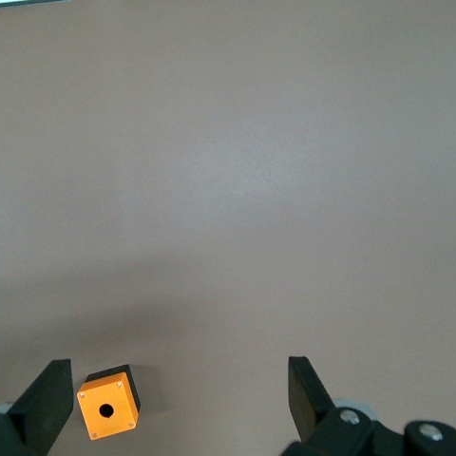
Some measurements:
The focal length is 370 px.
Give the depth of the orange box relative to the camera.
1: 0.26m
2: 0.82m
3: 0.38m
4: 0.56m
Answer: 4
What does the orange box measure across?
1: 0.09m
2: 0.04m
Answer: 1
